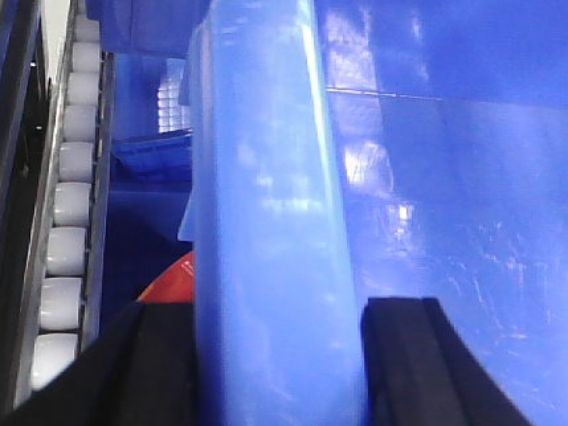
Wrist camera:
Measured from the camera, the farther of the spot at pixel (284, 151) and the spot at pixel (486, 177) is the spot at pixel (486, 177).
Checking the spot at pixel (477, 217) against the spot at pixel (95, 84), the one with less depth is the spot at pixel (477, 217).
The spot at pixel (419, 119) is at a depth of 33.7 centimeters.
The range from the camera to the spot at pixel (526, 200) is 32.9 centimeters.
The distance between the camera and the spot at pixel (490, 21) comes out to 29.1 centimeters.
Taking depth into account, the spot at pixel (95, 84) and the spot at pixel (477, 217) are 31.4 centimeters apart.
